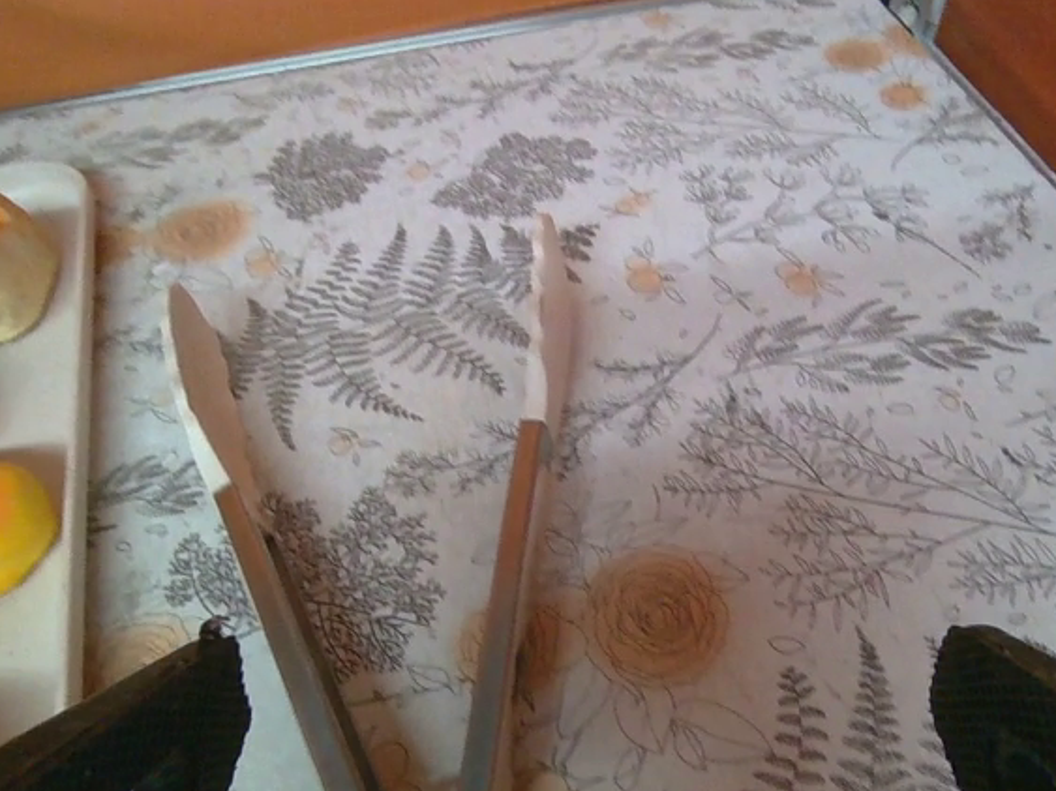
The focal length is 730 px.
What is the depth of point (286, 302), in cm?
28.0
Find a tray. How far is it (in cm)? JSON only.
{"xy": [25, 632], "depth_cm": 20.5}
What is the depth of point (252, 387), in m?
0.26
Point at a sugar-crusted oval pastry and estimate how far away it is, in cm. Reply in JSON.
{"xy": [17, 259], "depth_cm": 26.1}
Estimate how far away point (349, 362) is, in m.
0.26
